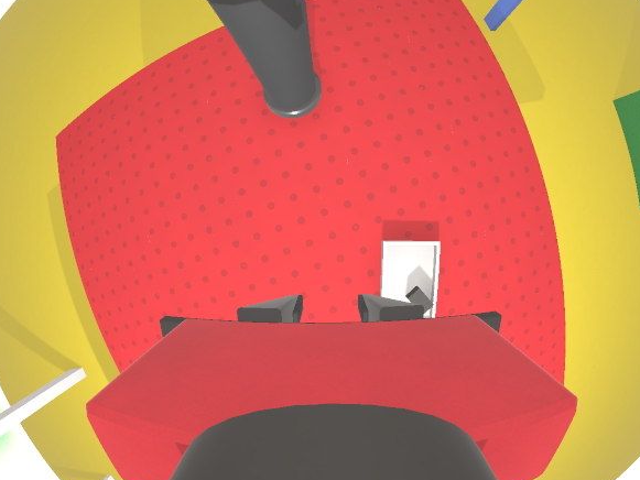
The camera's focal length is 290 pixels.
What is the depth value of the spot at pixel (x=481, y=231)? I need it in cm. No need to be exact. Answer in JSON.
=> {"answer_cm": 41}
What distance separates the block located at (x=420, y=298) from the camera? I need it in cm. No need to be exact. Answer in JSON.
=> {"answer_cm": 40}
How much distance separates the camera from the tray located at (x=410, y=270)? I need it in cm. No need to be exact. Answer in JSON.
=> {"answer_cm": 42}
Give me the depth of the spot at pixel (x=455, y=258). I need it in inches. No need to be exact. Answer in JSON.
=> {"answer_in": 16}
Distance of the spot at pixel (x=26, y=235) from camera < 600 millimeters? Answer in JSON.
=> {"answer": false}
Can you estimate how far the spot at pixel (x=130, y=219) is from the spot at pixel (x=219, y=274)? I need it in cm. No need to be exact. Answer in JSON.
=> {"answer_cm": 20}
